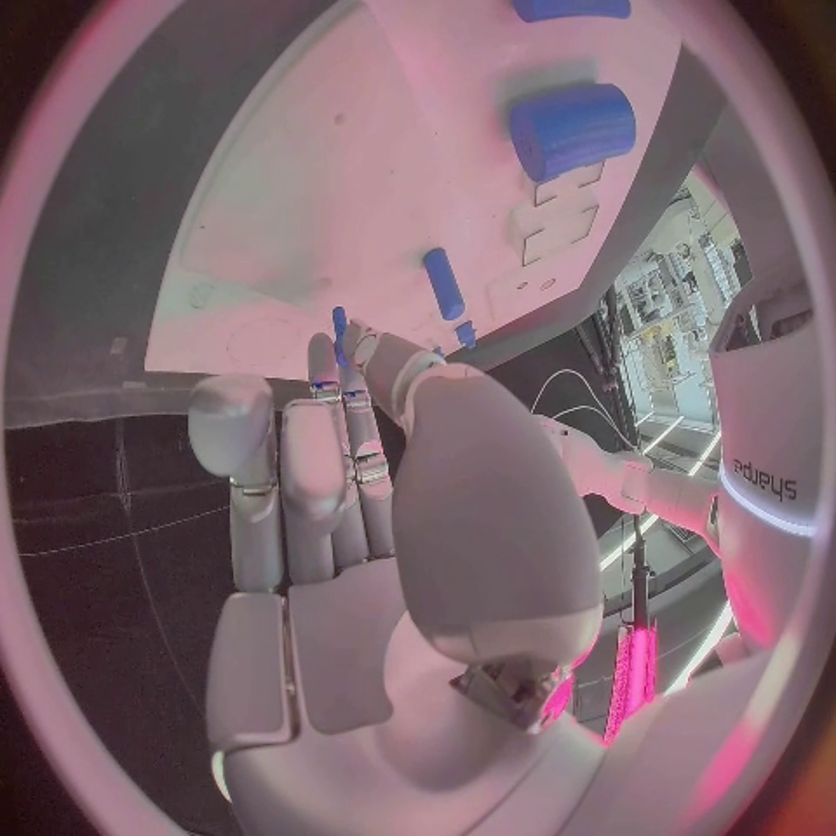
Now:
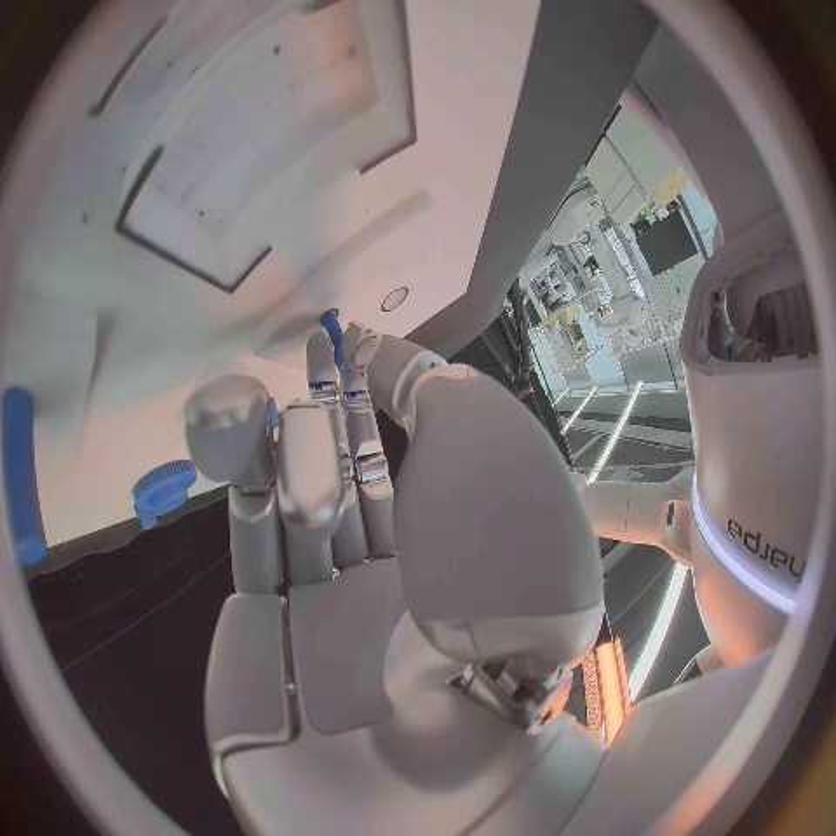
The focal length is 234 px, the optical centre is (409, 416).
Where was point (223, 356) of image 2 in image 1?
[478, 289]
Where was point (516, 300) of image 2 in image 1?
[611, 303]
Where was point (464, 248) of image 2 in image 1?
[584, 264]
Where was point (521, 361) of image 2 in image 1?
[610, 357]
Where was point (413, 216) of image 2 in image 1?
[568, 250]
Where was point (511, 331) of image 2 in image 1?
[604, 333]
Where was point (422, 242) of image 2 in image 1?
[567, 260]
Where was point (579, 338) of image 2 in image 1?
[670, 358]
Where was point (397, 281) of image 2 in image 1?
[551, 276]
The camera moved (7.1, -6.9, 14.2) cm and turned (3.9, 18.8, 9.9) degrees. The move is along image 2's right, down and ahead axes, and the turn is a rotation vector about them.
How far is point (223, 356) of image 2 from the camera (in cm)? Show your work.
Same point in image 1: (478, 289)
Lens distortion: too large to triangulate
Depth by eye ≈ 9.6 cm
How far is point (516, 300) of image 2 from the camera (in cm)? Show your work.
Same point in image 1: (611, 303)
Lens distortion: too large to triangulate
Depth by eye ≈ 58.3 cm
